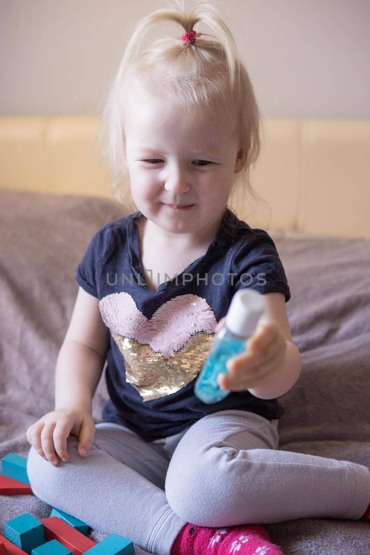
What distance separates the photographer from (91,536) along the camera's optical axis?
694 mm

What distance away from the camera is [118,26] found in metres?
1.64

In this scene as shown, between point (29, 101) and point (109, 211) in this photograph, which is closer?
point (109, 211)

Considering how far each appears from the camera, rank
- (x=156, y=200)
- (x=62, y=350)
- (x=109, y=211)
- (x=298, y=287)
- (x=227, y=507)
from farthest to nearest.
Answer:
(x=109, y=211) → (x=298, y=287) → (x=62, y=350) → (x=156, y=200) → (x=227, y=507)

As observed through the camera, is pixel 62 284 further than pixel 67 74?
No

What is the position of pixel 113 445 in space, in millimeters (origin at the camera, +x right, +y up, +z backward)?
(-108, -254, -803)

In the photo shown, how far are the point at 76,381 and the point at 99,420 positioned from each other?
13cm

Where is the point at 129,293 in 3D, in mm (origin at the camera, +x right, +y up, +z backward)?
(-89, -26, -849)

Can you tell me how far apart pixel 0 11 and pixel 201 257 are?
1394 mm

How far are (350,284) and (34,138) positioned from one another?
108 centimetres

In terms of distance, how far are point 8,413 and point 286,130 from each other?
106 centimetres

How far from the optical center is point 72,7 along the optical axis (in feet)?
5.55

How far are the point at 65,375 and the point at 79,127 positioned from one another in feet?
3.22

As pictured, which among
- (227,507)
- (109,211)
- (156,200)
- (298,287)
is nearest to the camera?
(227,507)

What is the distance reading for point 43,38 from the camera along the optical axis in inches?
68.6

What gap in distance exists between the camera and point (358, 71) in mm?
1562

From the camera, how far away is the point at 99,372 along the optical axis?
3.07 ft

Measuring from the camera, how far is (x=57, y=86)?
1779 mm

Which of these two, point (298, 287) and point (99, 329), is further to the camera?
point (298, 287)

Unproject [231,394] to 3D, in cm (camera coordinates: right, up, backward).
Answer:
(7, -18, -81)

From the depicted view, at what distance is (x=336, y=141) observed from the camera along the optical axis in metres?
1.48

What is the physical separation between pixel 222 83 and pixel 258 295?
398 mm

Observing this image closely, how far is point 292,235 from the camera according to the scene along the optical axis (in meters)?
1.44
